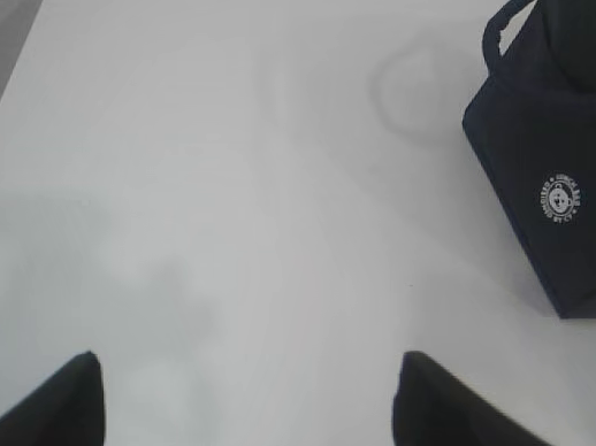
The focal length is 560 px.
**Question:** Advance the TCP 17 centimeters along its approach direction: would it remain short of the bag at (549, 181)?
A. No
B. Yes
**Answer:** B

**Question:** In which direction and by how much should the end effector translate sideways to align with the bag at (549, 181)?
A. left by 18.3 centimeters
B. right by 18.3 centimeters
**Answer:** B

